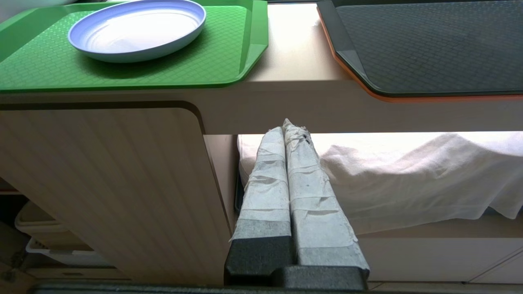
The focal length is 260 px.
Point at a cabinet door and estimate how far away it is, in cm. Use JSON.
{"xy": [102, 184], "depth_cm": 49.4}
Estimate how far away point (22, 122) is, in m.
0.375
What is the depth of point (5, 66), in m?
0.369
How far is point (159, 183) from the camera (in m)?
0.489
